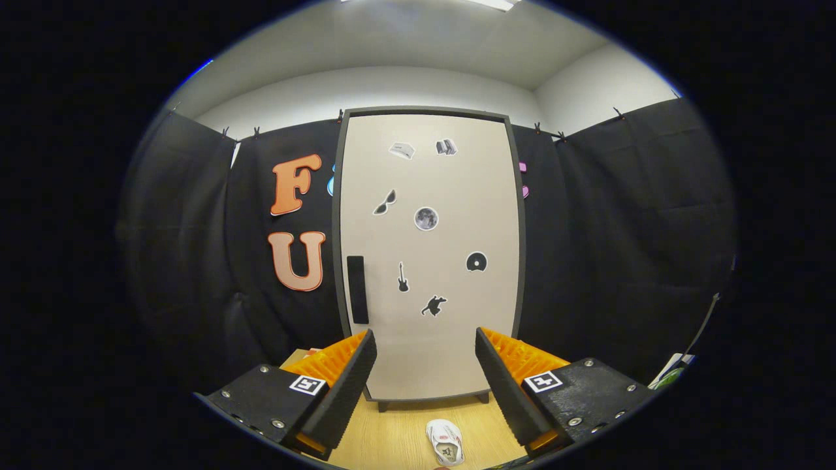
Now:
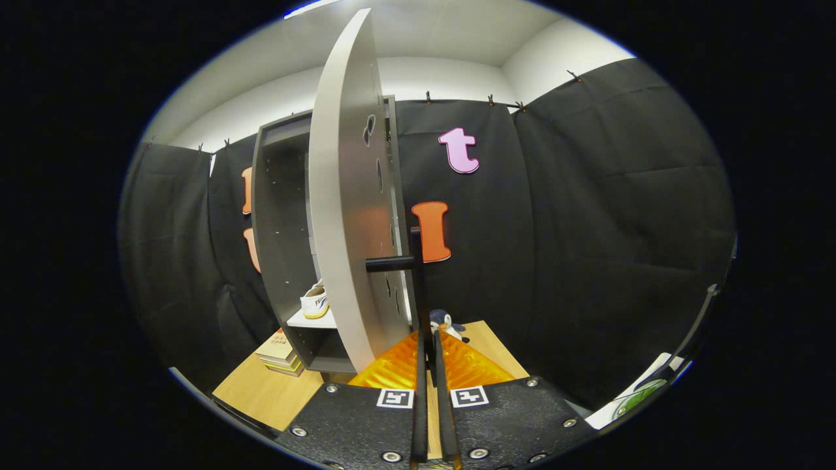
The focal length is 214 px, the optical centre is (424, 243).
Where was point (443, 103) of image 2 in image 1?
hidden
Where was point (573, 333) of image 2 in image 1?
[597, 347]
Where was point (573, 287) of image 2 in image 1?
[601, 307]
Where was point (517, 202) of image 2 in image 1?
[559, 230]
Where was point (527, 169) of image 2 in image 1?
[567, 199]
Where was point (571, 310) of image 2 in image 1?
[597, 327]
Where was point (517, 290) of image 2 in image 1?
[551, 310]
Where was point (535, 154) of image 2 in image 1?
[576, 186]
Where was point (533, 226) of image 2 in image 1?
[569, 252]
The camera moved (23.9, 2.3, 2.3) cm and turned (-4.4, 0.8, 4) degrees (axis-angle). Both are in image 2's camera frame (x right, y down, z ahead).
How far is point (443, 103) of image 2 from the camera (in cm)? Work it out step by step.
Same point in image 1: hidden, so can't triangulate
Estimated depth ≈ 87.1 cm
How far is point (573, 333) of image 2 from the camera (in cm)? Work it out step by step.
Same point in image 1: (597, 347)
Lens distortion: too large to triangulate
Estimated depth ≈ 73.0 cm
